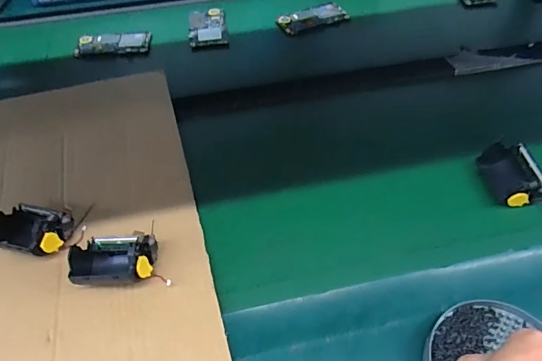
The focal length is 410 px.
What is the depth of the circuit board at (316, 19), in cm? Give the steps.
Opposite edges: (278, 27), (345, 10)
Real span ≈ 12.4 cm
Span in the image = √((345 − 278)² + (27 − 10)²) = 69 px
Depth = focal length × real span ÷ span in the image = 410 × 12.4 ÷ 69 = 73.7 cm
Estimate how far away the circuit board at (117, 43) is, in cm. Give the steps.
Opposite edges: (76, 46), (150, 42)
Real span ≈ 12.6 cm
Span in the image = √((150 − 76)² + (46 − 42)²) = 74 px
Depth = focal length × real span ÷ span in the image = 410 × 12.6 ÷ 74 = 69.8 cm
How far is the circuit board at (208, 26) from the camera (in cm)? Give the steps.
Opposite edges: (209, 9), (209, 46)
Real span ≈ 6.6 cm
Span in the image = 46 − 9 = 37 px
Depth = focal length × real span ÷ span in the image = 410 × 6.6 ÷ 37 = 73.1 cm
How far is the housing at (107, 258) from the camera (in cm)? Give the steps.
Opposite edges: (68, 264), (157, 255)
Real span ≈ 8.6 cm
Span in the image = √((157 − 68)² + (264 − 255)²) = 89 px
Depth = focal length × real span ÷ span in the image = 410 × 8.6 ÷ 89 = 39.6 cm
